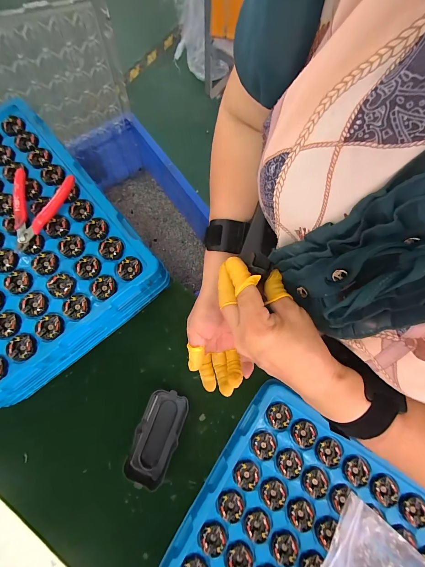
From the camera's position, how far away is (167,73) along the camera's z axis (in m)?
1.327

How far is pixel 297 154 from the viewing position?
0.165 m

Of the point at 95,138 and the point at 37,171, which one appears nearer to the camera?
the point at 37,171

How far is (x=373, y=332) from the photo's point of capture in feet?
0.583

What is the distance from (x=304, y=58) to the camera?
165mm

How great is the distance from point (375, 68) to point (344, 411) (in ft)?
0.762

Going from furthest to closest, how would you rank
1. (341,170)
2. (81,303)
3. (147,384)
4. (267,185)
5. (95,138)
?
(95,138)
(147,384)
(81,303)
(267,185)
(341,170)

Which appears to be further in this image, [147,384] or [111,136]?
[111,136]

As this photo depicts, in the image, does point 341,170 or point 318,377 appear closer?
point 341,170

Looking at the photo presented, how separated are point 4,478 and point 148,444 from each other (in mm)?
193

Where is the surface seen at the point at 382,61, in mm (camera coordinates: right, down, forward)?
(81, -106, 122)

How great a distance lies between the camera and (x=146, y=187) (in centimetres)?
71.0

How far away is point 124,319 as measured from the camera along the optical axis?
366 mm

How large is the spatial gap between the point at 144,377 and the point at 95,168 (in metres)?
0.538

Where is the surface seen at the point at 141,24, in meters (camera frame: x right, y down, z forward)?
(-0.356, -1.307, 1.298)

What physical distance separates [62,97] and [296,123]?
0.532 m

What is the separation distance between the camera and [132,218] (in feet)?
2.279

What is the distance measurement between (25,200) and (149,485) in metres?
0.411

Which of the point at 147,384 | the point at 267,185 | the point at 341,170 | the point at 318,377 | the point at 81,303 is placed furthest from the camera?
the point at 147,384

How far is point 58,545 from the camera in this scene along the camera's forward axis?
317 mm

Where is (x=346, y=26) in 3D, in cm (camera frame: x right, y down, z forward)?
(6.5, -12.4, 12.5)

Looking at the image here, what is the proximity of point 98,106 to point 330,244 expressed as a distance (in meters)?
0.579

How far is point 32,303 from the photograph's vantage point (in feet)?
1.080
